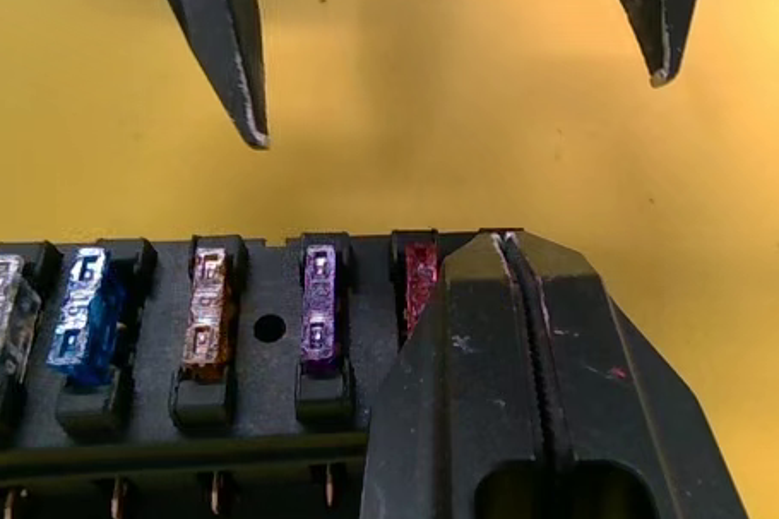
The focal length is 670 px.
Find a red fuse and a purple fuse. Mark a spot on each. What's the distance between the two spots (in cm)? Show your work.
Red fuse: pixel (208, 350), depth ≈ 10.5 cm
Purple fuse: pixel (321, 264), depth ≈ 11.6 cm
Offset in the image plane ≈ 2.0 cm
Depth offset = 11.6 − 10.5 = 1.1 cm
Total distance = √(offset in the image plane² + depth offset²) = √(2.0² + 1.1²) = 2.3 cm
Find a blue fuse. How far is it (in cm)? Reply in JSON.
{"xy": [86, 336], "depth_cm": 10.1}
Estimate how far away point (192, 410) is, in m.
0.101
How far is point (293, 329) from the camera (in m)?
0.113
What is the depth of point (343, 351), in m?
0.109
